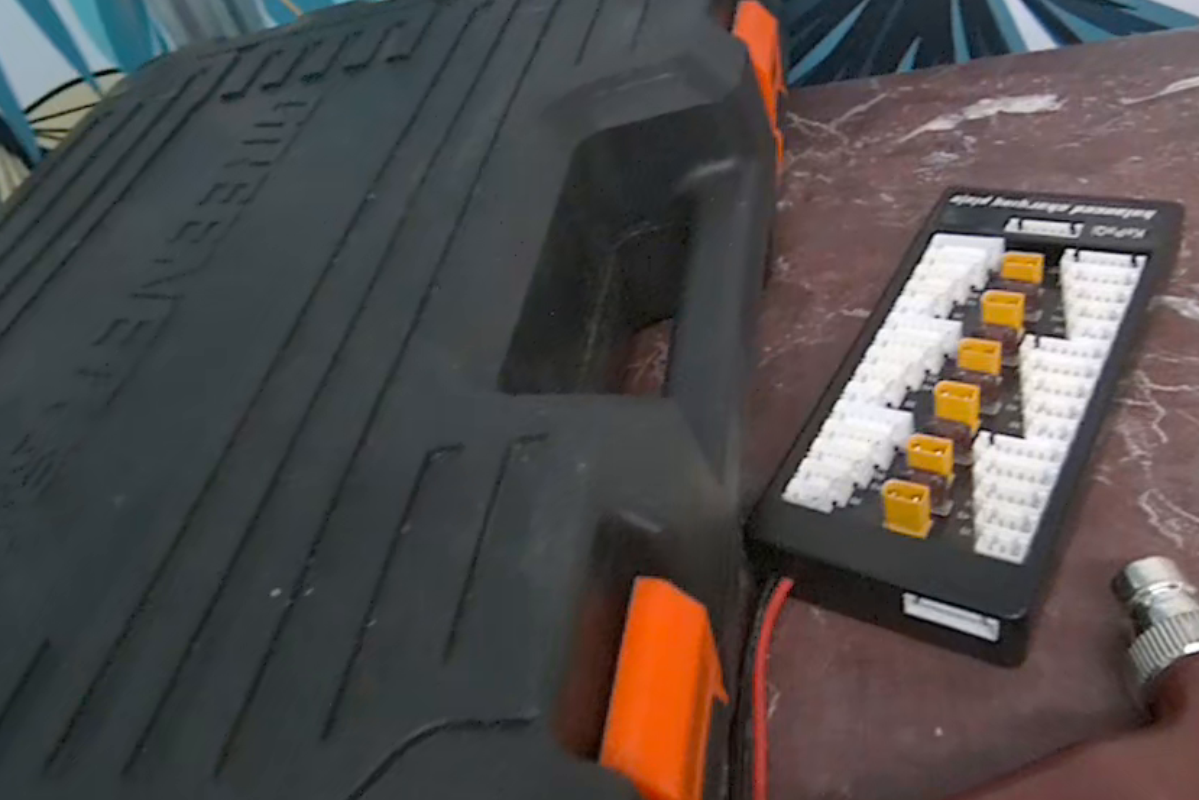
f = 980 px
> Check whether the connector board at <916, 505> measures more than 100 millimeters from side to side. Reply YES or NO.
NO
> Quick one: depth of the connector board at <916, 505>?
The distance between the lens and the connector board at <916, 505> is 8.8 inches.
